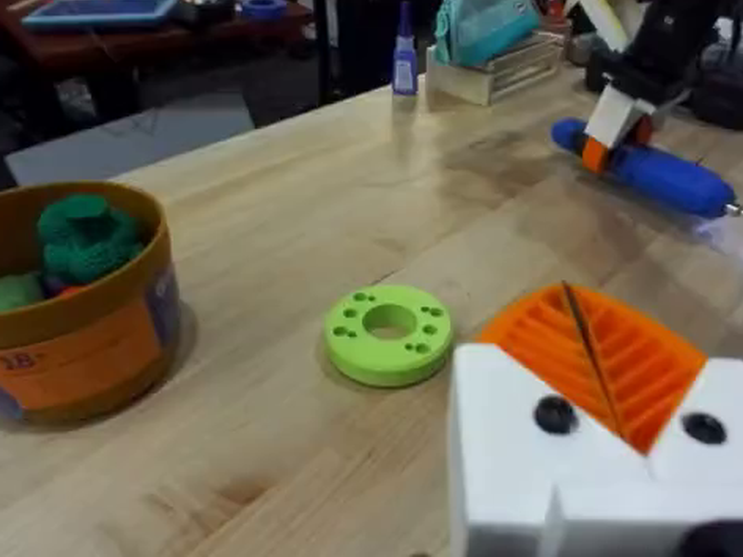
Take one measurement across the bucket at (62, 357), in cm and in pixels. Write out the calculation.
Real span ≈ 15.4 cm
Edges: (53, 184), (53, 422)
Span in the image = 422 - 184 = 238 px
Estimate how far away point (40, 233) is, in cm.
35.2
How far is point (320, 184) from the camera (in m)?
0.594
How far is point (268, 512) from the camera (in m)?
0.307
